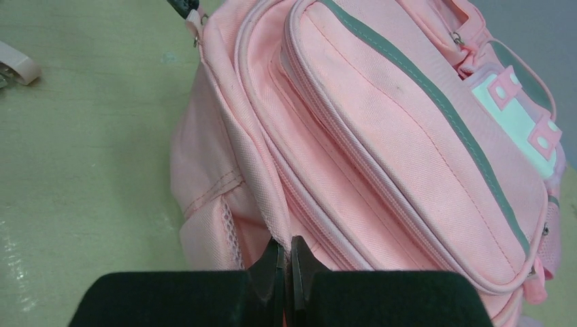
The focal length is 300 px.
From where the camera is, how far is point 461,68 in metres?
0.246

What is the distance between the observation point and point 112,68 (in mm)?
279

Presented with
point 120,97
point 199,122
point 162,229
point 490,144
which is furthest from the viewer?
point 120,97

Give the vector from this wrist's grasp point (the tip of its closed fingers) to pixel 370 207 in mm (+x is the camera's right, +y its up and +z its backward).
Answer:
(43, 15, -10)

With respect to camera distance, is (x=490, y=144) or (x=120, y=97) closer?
(x=490, y=144)

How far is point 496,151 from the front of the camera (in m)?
0.200

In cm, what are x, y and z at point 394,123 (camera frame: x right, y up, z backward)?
(5.7, 2.4, -16.6)

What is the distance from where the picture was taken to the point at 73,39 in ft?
0.909

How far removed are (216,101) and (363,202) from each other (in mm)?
90

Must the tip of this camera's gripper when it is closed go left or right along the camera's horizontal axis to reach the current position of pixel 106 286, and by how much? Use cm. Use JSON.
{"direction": "left", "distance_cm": 1.9}

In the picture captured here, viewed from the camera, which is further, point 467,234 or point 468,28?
point 468,28

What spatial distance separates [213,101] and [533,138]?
25.8 centimetres

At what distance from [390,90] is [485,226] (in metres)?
0.097

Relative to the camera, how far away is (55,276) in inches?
7.96

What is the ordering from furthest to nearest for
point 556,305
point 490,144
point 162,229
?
point 556,305
point 162,229
point 490,144

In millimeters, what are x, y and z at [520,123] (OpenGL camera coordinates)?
(190, 36, -244)

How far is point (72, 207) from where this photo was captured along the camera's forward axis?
0.222 meters

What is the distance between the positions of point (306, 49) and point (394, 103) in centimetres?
6.0

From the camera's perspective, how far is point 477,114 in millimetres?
207

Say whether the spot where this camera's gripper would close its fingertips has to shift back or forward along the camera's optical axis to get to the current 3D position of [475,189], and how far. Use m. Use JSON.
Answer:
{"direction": "forward", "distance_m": 0.030}

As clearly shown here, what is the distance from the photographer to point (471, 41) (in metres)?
0.259

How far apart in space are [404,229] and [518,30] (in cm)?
51.6

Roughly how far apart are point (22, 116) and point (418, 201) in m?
0.301

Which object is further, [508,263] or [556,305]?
[556,305]

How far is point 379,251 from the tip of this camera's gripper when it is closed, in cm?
4.6

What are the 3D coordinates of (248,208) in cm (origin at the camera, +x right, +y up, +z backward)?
(-2.1, -1.9, -13.7)

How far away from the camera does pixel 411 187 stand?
0.504 feet
